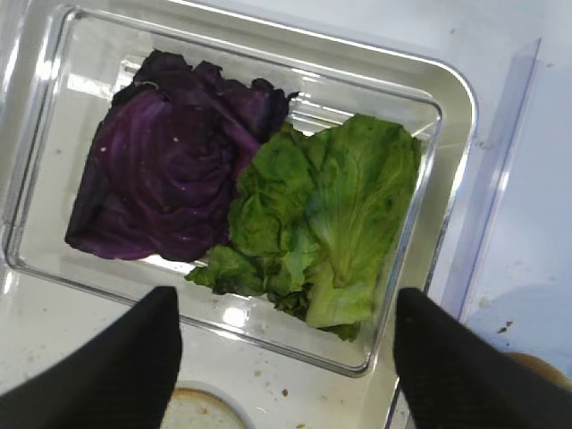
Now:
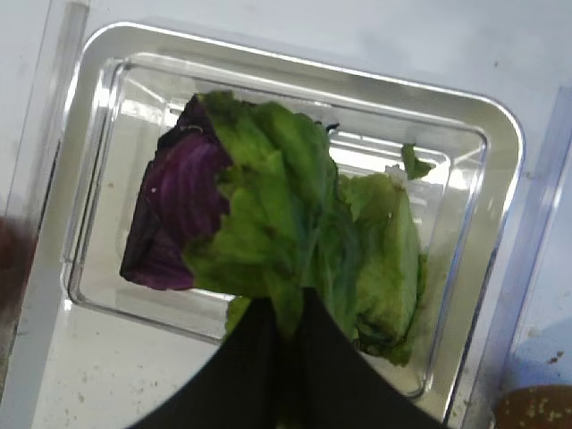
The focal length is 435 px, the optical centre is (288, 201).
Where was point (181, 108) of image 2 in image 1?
[138, 66]
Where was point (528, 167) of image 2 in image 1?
[482, 137]
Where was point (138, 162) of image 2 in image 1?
[87, 125]
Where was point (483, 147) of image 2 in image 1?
[437, 119]
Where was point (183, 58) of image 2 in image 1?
[139, 13]
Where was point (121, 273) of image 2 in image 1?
[66, 240]
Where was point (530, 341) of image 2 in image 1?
[480, 312]
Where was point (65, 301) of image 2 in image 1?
[4, 266]
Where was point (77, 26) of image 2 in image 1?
out of view
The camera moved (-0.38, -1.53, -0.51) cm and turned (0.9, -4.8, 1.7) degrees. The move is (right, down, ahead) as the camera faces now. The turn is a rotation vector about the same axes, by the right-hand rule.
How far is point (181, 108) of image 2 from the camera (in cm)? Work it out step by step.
In image 1: (138, 66)
Lens distortion: small
Without the rotation = (138, 66) rotated by (-0.9, 4.8, -1.7) degrees = (175, 81)
Disparity in y = 81 - 108 = -27 px
Pixels from centre = 81 - 201 = -120 px
Depth = (focal length × move down - pixels from centre × move ahead) / disparity = (435 × (-1.53) - (-120) × (-0.51)) / (-27) = (-665.55 - 61.2) / (-27) = -726.75 / (-27) = 26.9 cm
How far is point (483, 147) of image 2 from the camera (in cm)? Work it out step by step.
In image 1: (437, 119)
Lens distortion: small
Without the rotation = (437, 119) rotated by (-0.9, 4.8, -1.7) degrees = (476, 118)
Disparity in y = 118 - 147 = -29 px
Pixels from centre = 118 - 201 = -83 px
Depth = (focal length × move down - pixels from centre × move ahead) / disparity = (435 × (-1.53) - (-83) × (-0.51)) / (-29) = (-665.55 - 42.33) / (-29) = -707.88 / (-29) = 24.4 cm
